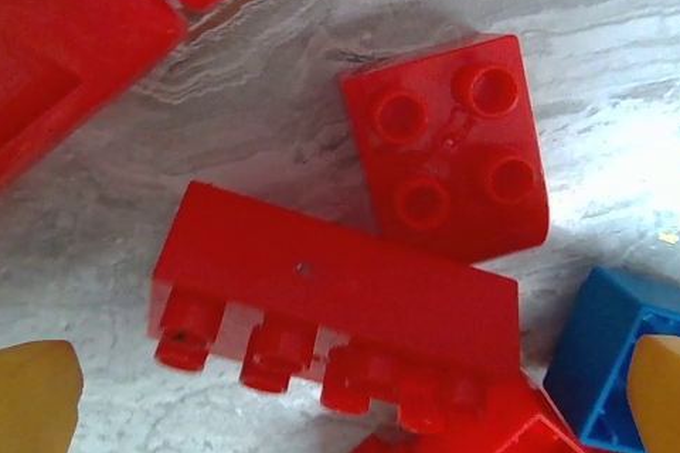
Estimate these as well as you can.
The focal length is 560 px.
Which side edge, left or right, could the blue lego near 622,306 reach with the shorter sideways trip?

right

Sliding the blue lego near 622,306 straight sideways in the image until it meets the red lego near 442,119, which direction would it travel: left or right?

left

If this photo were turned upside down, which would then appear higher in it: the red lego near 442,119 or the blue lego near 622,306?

the blue lego

